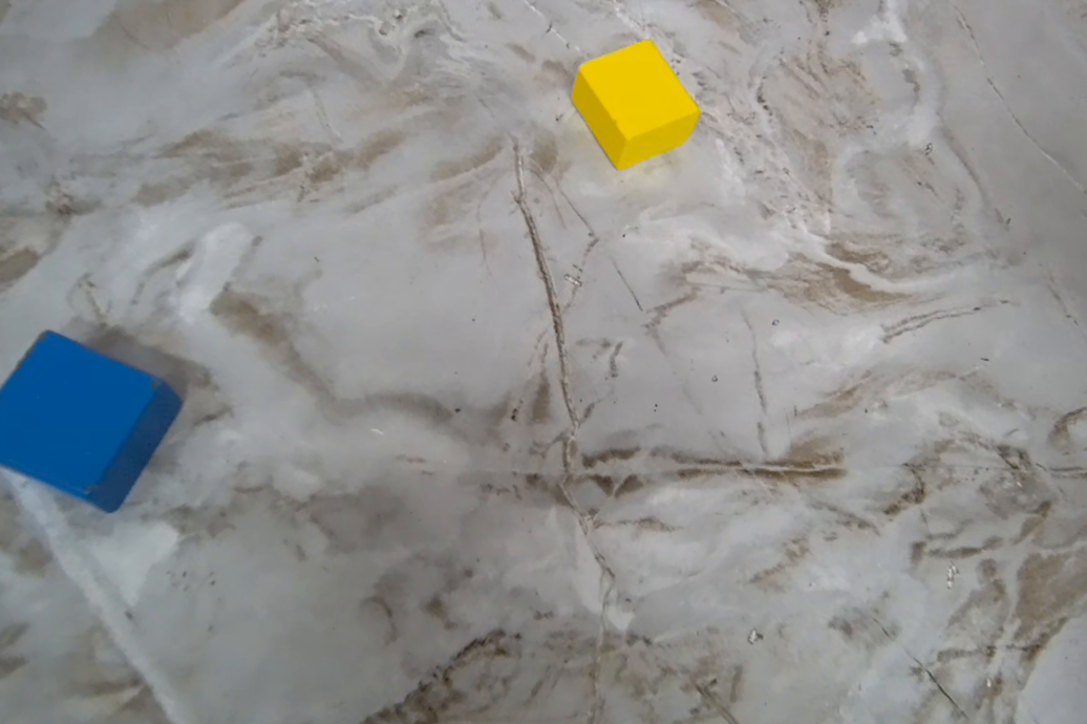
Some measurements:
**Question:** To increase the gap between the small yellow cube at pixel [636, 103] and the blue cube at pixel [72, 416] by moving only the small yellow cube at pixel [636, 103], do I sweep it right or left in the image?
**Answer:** Right

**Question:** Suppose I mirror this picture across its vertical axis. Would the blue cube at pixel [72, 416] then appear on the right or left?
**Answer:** Right

